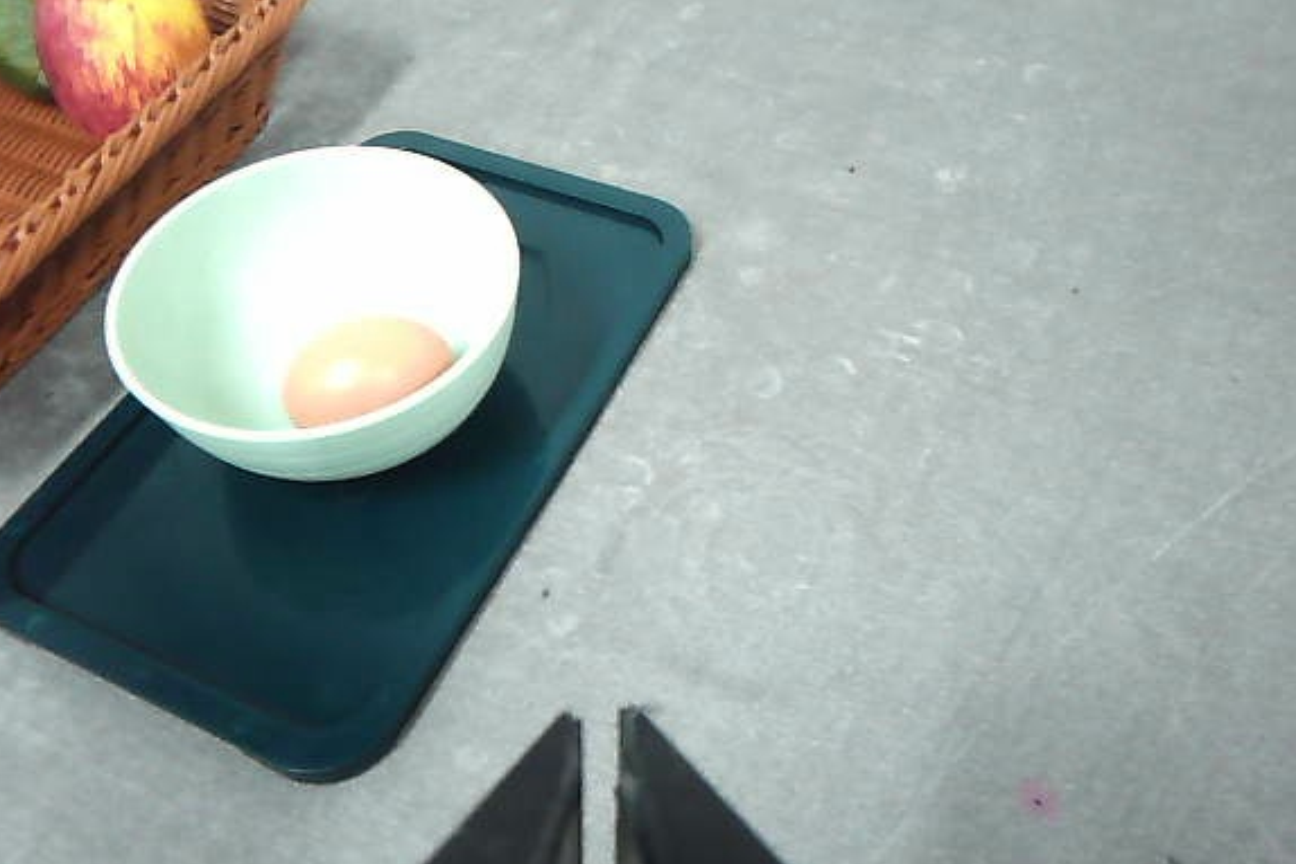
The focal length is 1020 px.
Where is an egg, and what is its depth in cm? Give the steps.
Location: (355, 368)
Edge pixels: (283, 398), (437, 333)
Span in pixels = √((437 - 283)² + (398 - 333)²) = 167 px
Real span ≈ 6.1 cm
Depth = focal length × real span / span in pixels = 1020 × 6.1 / 167 = 37.3 cm
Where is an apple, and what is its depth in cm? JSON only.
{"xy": [118, 23], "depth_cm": 40.5}
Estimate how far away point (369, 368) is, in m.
0.344
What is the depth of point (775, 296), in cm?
40.6
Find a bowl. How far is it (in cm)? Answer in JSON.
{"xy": [303, 242], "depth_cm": 37.4}
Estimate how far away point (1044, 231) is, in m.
0.417
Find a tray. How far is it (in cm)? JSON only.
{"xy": [285, 614], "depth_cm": 33.3}
